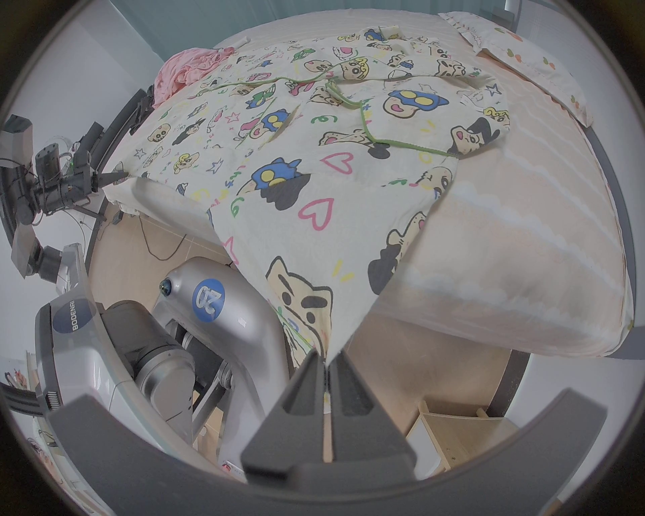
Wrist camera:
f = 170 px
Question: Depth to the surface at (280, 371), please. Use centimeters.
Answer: 31.7 centimeters

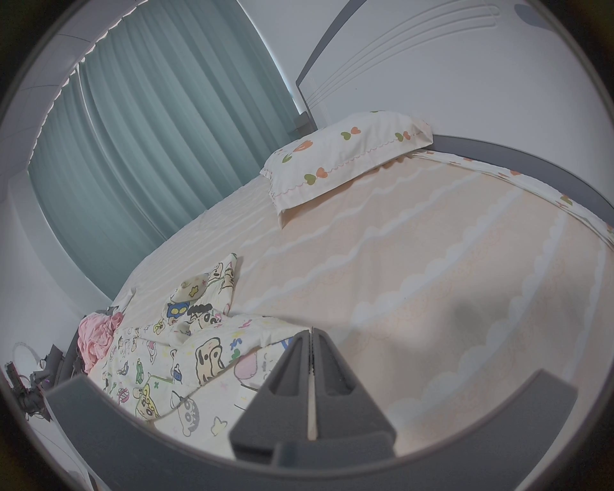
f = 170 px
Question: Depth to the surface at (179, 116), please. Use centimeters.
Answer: 86.9 centimeters

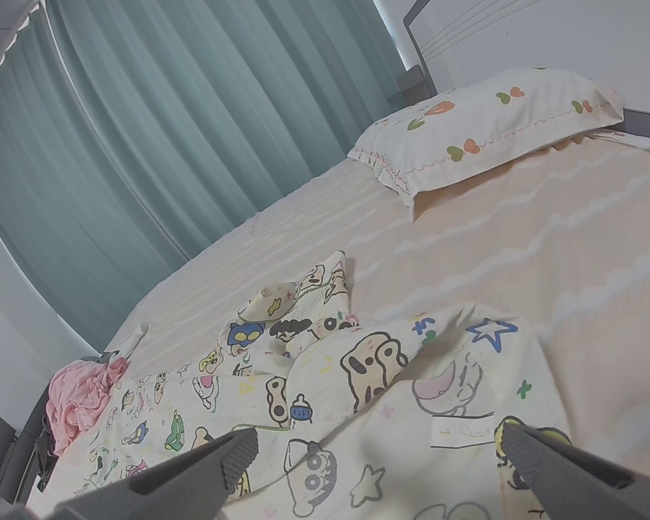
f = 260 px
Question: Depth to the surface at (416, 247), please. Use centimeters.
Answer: 25.5 centimeters

